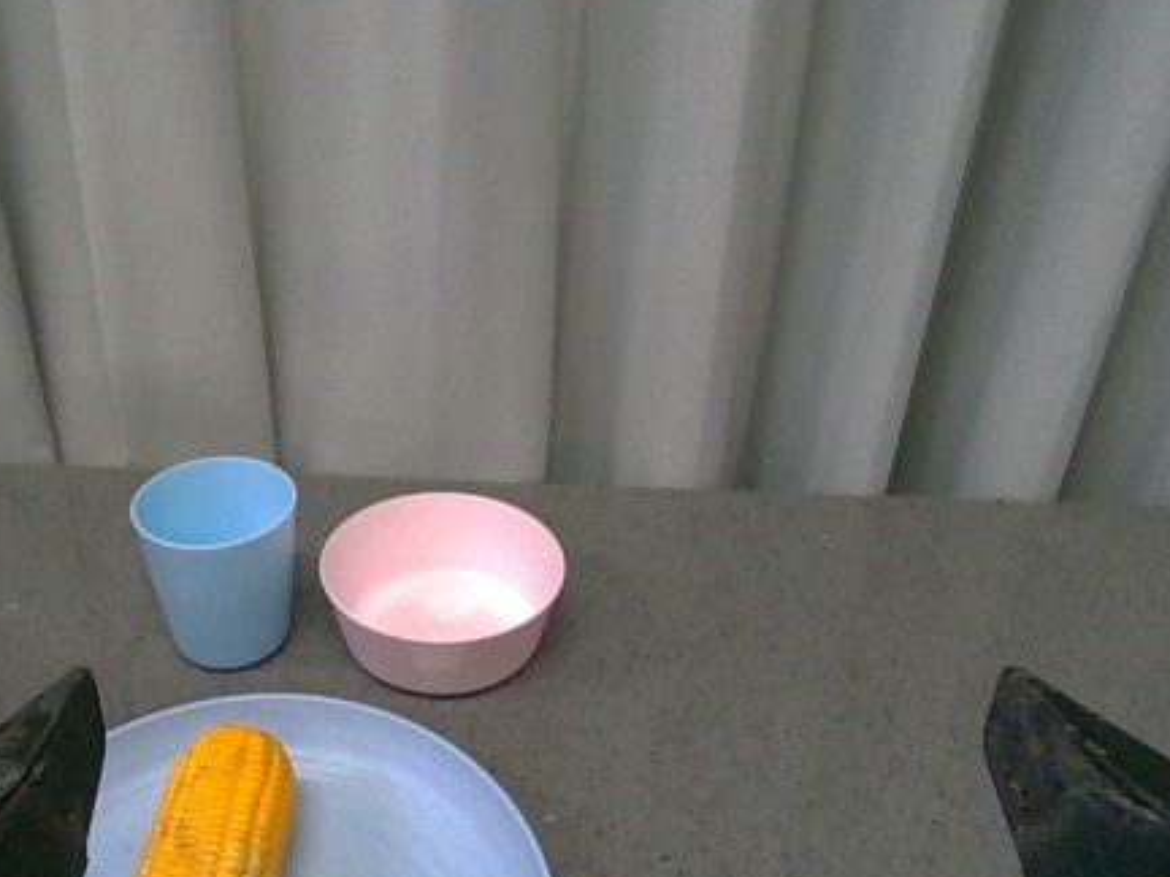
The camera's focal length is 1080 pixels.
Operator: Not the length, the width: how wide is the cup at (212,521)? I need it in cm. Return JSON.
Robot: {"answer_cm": 6.6}
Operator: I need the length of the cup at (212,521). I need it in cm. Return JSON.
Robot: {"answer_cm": 10.3}
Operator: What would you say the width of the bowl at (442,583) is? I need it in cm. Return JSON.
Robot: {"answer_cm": 11.4}
